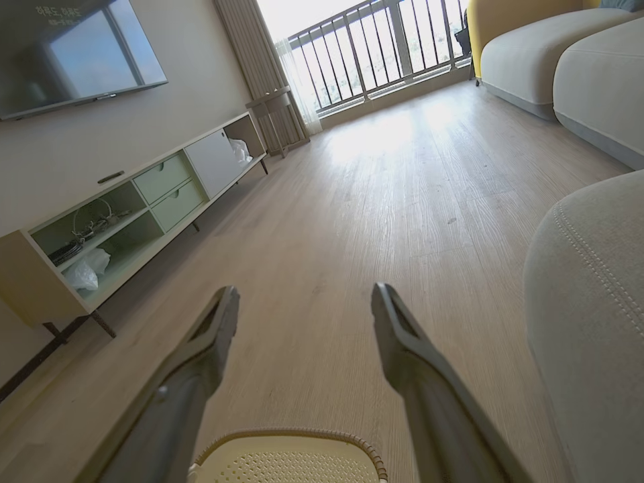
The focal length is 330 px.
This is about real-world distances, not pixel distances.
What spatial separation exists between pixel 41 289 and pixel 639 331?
147.4 cm

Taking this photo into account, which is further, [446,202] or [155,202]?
[155,202]

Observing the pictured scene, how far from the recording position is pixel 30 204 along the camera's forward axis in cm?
125.9

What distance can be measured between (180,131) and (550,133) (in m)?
2.06

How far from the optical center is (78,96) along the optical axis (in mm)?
1481

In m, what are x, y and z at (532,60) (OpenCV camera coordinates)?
(0.866, -0.746, 1.392)

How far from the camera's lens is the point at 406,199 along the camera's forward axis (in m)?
1.34

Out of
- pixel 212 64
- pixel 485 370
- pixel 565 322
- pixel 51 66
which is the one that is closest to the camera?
pixel 565 322

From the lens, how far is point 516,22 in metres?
2.04

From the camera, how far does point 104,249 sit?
1461 millimetres

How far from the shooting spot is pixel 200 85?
8.133 ft

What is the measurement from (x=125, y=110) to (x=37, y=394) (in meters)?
1.47

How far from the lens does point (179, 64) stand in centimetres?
230.4

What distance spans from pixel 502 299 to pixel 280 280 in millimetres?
671

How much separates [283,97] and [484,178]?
216.1cm

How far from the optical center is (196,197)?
1765mm

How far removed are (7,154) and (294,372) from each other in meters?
1.42

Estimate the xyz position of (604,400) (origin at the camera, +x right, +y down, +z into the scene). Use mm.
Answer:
(236, 134, 284)

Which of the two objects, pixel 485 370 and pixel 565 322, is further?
pixel 485 370

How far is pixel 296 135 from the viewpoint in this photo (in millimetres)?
3114

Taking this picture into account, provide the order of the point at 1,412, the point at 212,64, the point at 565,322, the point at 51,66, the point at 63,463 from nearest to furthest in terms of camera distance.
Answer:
1. the point at 565,322
2. the point at 63,463
3. the point at 1,412
4. the point at 51,66
5. the point at 212,64

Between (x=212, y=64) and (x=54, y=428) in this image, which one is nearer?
(x=54, y=428)

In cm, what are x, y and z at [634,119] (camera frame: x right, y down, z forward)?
(77.9, -30.6, 84.4)
